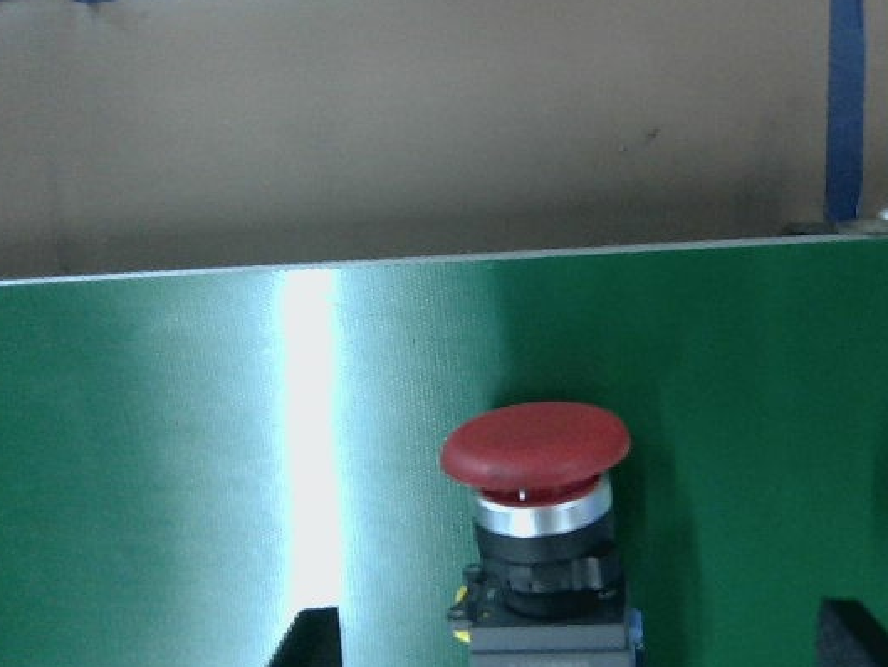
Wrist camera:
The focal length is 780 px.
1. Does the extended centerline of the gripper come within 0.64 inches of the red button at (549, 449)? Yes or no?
no
